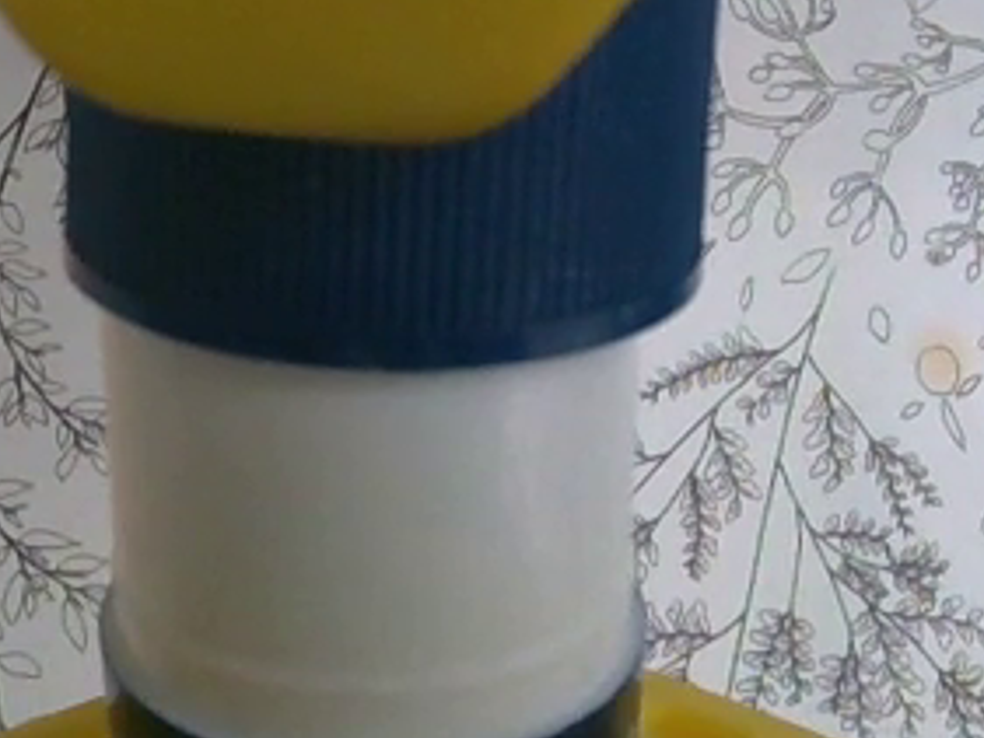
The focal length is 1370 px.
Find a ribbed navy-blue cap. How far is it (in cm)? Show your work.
Position in the image: (534, 239)
Edge pixels: (90, 292), (704, 111)
Size in pixels = sqrt((704 - 90)**2 + (292 - 111)**2) = 640 px
Actual size ~ 2.5 cm
Distance = focal length * actual size / size in pixels = 1370 * 2.5 / 640 = 5.4 cm
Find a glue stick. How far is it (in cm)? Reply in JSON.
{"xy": [372, 617], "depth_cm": 5.3}
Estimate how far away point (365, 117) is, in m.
0.041
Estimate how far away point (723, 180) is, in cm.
24.7
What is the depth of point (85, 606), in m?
0.210
